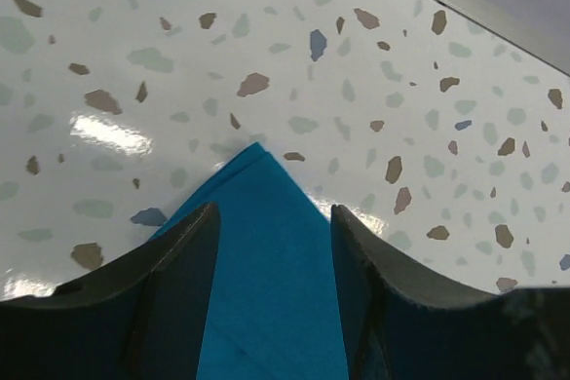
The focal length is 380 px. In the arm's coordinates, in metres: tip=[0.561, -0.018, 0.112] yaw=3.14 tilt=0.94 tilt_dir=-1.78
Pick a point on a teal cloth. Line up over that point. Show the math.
Teal cloth: at (274, 319)
Where the gripper would land: (239, 198)
Error right in the picture: about 0.023 m
Error up in the picture: about -0.077 m
Picture right, in the arm's axes = (cos(yaw), sin(yaw)) = (cos(3.14), sin(3.14)) = (-1.000, 0.002)
Picture up, in the arm's axes = (-sin(yaw), cos(yaw)) = (-0.002, -1.000)
Move = error right * picture right + error up * picture up = 0.023 * (-1.000, 0.002) + (-0.077) * (-0.002, -1.000) = (-0.023, 0.077) m
Target = tip + move = (0.561, -0.018) + (-0.023, 0.077) = (0.538, 0.059) m
Length of the move = sqrt((-0.023)^2 + 0.077^2) = 0.080 m
Lined up before moving (within 0.02 m)? 0.080 >= 0.02, so no
